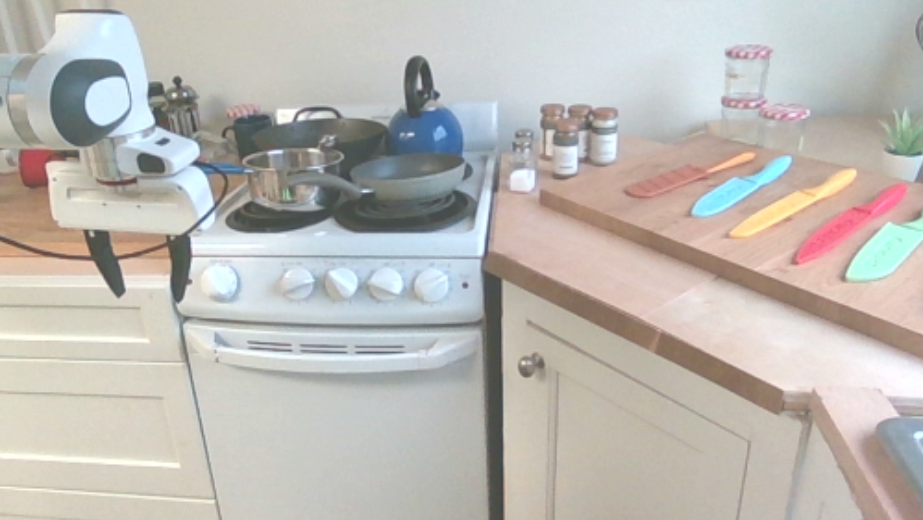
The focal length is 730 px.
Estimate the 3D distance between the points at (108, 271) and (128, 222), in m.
0.089
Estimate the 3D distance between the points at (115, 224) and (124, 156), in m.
0.107
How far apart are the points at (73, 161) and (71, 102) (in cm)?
19.4
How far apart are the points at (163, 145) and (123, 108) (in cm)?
7.9
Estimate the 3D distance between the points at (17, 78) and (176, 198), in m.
0.208
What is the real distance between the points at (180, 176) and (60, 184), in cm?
16.3
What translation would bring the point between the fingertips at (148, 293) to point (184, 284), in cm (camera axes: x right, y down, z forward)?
4.9, -1.3, -1.7
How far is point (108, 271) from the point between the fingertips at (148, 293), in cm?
5.6
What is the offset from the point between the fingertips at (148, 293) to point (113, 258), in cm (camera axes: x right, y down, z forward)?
-4.0, -4.5, -1.1
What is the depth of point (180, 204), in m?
0.826
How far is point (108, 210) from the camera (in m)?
0.856
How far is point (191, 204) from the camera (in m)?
0.818
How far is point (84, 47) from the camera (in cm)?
72.3
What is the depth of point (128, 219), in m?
0.854
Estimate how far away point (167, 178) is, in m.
0.806
